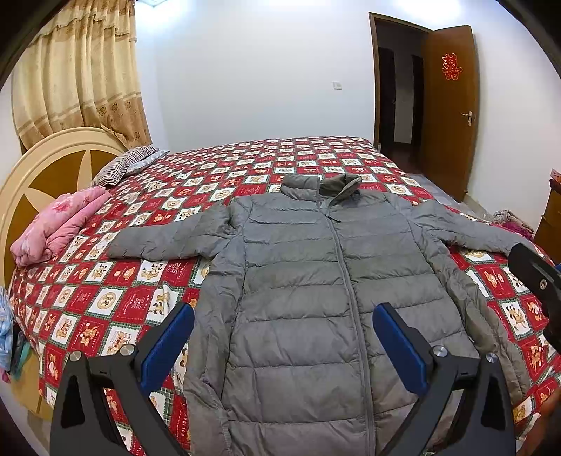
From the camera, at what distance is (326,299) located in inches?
11.63

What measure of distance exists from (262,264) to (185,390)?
0.240 metres

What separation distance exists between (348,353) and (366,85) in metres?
2.477

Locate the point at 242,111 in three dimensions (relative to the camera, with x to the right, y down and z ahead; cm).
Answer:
(-41.5, -135.0, 189.9)

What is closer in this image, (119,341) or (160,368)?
(160,368)

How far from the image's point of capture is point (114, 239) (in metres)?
0.482

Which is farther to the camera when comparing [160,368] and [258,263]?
[258,263]

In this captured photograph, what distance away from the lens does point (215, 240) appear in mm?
407

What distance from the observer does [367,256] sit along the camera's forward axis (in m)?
0.352

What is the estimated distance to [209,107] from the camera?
1.844 m

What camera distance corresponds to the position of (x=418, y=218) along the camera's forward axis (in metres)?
0.433

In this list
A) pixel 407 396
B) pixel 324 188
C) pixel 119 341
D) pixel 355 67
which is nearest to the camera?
pixel 407 396

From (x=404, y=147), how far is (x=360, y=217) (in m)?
3.823

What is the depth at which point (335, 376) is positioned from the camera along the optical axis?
0.690 feet

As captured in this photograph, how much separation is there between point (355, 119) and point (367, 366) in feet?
7.852

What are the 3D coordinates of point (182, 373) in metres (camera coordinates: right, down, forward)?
(-0.132, 0.175, 0.222)

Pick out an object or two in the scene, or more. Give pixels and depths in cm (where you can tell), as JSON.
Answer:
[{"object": "grey puffer jacket", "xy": [308, 288], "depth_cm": 31.5}, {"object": "folded pink blanket", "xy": [60, 225]}, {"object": "cream headboard", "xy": [46, 168]}, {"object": "striped pillow", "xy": [123, 168], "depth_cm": 105.1}, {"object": "red checked quilt", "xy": [105, 291], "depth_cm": 34.4}]

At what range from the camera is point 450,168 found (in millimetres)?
1716
